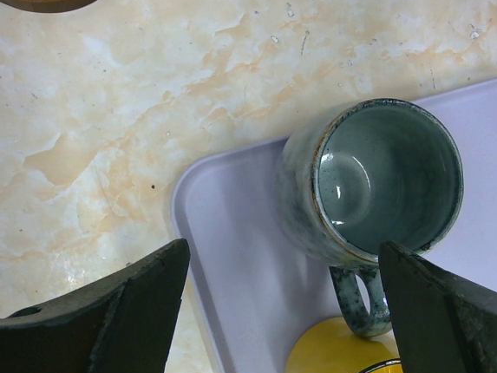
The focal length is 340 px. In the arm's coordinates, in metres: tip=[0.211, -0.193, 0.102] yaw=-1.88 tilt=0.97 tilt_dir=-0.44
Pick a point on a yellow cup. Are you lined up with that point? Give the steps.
Yellow cup: pixel (340, 372)
Going straight down, the gripper lands at: (262, 244)
Error right in the picture ≈ 0.030 m
Error up in the picture ≈ -0.061 m
Picture right, in the arm's axes = (cos(yaw), sin(yaw)) = (cos(-1.88), sin(-1.88)) = (-0.304, -0.953)
Picture up, in the arm's axes = (-sin(yaw), cos(yaw)) = (0.953, -0.304)
Move = error right · picture right + error up · picture up = 0.030 · (-0.304, -0.953) + (-0.061) · (0.953, -0.304) = (-0.067, -0.010) m
Target = tip + move = (0.211, -0.193) + (-0.067, -0.010) = (0.144, -0.203) m
Length of the move = √((-0.067)² + (-0.010)²) = 0.068 m
Lined up (within 0.02 m)? 0.068 ≥ 0.02, so no
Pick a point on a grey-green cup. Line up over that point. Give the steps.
Grey-green cup: pixel (369, 175)
Going straight down, the gripper lands at: (262, 244)
Error right in the picture ≈ 0.074 m
Error up in the picture ≈ 0.049 m
Picture right, in the arm's axes = (cos(yaw), sin(yaw)) = (cos(-1.88), sin(-1.88)) = (-0.304, -0.953)
Picture up, in the arm's axes = (-sin(yaw), cos(yaw)) = (0.953, -0.304)
Move = error right · picture right + error up · picture up = 0.074 · (-0.304, -0.953) + 0.049 · (0.953, -0.304) = (0.024, -0.085) m
Target = tip + move = (0.211, -0.193) + (0.024, -0.085) = (0.235, -0.278) m
Length of the move = √(0.024² + (-0.085)²) = 0.088 m
Lined up already (within 0.02 m)? 0.088 ≥ 0.02, so no
